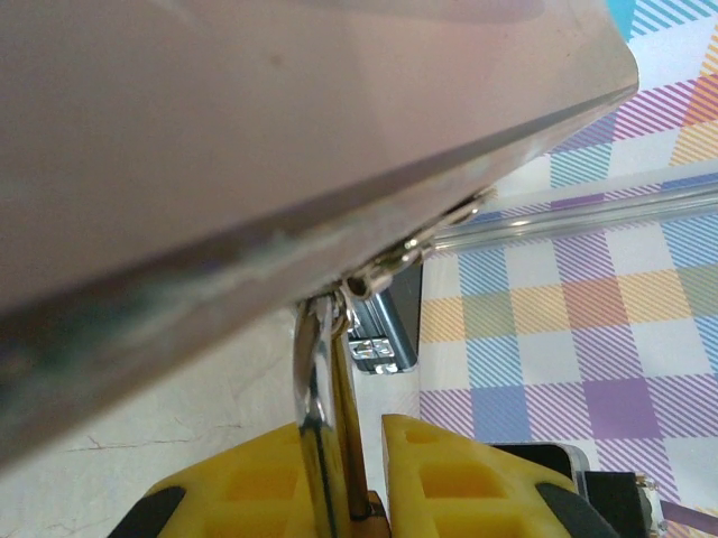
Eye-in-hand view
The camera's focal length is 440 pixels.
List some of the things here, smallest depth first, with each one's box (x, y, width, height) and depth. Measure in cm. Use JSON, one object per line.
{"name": "black silver metal object", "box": [493, 443, 175, 95], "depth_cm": 15.8}
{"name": "black silver metal object", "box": [349, 289, 68, 85], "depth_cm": 40.9}

